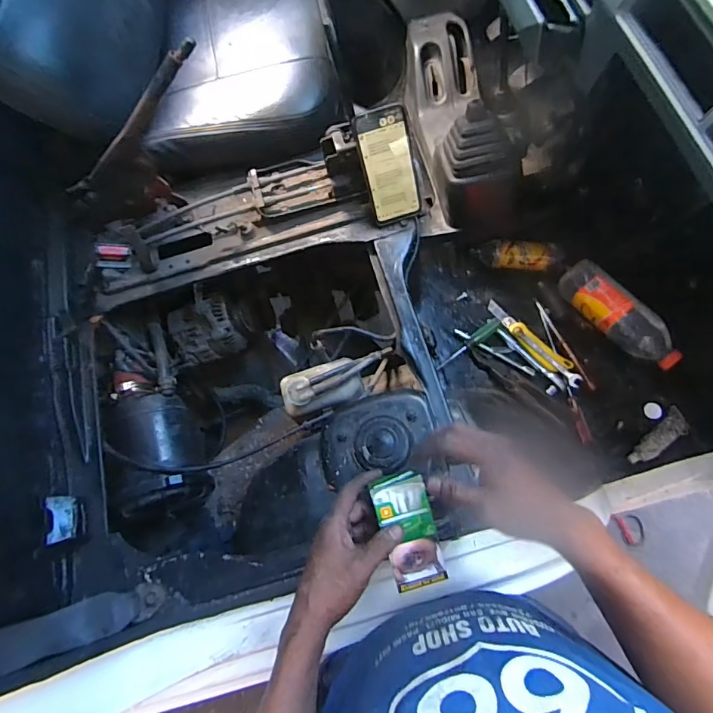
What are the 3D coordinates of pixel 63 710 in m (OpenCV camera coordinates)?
(-0.289, 0.349, 0.461)

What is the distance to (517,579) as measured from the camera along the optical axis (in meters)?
0.59

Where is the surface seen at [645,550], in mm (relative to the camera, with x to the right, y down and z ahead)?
(782, 525, 1266)

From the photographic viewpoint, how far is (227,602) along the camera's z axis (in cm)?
60.1

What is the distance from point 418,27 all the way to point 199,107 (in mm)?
520

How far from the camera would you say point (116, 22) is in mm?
728

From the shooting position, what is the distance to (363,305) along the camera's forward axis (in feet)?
3.70

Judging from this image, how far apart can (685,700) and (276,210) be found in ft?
2.47

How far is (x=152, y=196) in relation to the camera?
747 millimetres

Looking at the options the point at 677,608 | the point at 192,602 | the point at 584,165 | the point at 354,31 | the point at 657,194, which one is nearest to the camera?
the point at 677,608

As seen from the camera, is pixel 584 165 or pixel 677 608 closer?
pixel 677 608

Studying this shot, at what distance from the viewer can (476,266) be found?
37.33 inches

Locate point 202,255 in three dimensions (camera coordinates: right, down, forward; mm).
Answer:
(-255, -166, 772)

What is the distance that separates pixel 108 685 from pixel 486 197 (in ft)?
3.25

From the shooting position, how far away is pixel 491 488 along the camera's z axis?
1.420 feet

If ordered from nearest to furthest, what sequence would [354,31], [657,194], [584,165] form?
[657,194], [584,165], [354,31]

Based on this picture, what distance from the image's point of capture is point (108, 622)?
56.3 cm

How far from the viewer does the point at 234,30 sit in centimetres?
78.1

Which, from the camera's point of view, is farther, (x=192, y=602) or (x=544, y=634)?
(x=192, y=602)

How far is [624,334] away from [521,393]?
22.8 cm

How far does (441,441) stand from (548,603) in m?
0.38

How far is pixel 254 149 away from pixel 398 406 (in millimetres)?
486

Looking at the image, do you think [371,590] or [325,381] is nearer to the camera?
[371,590]
